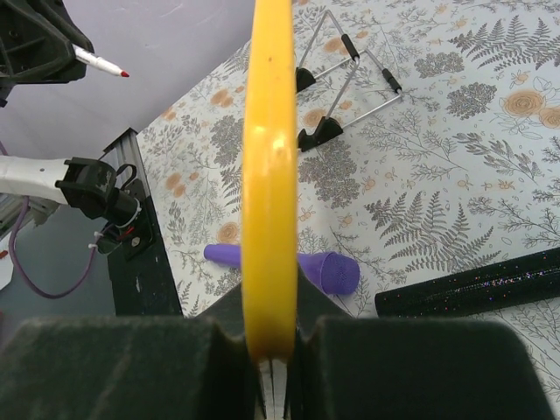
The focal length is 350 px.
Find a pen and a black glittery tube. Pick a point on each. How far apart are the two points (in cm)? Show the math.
Pen: at (84, 56), depth ≈ 27.8 cm
Black glittery tube: at (528, 279), depth ≈ 29.1 cm
Difference in the image plane ≈ 41.6 cm
Depth difference = 29.1 - 27.8 = 1.3 cm
Total distance = √(difference in the image plane² + depth difference²) = √(41.6² + 1.3²) = 41.6 cm
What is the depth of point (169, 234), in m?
0.60
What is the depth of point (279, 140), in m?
0.06
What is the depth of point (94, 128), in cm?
84.2
